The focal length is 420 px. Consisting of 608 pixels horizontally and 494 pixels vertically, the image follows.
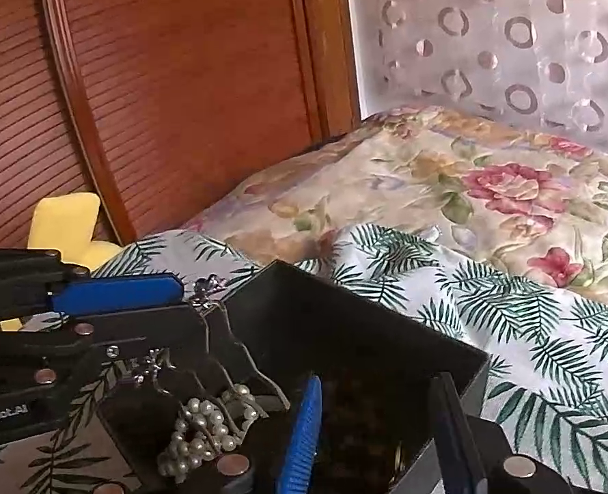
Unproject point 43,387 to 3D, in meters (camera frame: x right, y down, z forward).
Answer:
(-0.080, 0.039, 0.103)

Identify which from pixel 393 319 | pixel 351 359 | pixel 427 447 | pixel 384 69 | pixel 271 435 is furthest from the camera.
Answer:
pixel 384 69

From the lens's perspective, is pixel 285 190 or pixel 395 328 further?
pixel 285 190

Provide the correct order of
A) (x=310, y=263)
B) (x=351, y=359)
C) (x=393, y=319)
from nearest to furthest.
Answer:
(x=393, y=319) → (x=351, y=359) → (x=310, y=263)

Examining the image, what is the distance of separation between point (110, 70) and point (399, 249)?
71.7 centimetres

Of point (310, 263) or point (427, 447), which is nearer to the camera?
point (427, 447)

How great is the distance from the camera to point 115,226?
2.989 ft

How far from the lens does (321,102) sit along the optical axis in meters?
1.314

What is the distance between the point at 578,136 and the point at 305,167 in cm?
135.0

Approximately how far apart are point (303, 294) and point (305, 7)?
1172mm

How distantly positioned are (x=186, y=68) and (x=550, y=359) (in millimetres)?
971

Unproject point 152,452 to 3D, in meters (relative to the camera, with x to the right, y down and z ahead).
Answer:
(-0.085, 0.105, 0.195)

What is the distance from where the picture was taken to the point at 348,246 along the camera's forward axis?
0.708 meters

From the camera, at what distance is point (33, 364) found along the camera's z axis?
111mm

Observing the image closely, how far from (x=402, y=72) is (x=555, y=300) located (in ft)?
5.802

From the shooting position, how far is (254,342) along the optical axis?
0.228 meters

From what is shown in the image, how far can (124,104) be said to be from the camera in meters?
0.848

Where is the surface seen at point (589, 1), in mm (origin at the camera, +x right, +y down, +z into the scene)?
(1094, -1052, 1205)

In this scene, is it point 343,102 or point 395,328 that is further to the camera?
point 343,102

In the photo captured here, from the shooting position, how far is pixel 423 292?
0.554m

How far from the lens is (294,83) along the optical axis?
1.213m

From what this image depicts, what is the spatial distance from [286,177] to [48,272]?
865 millimetres

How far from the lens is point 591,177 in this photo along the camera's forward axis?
89.2 cm
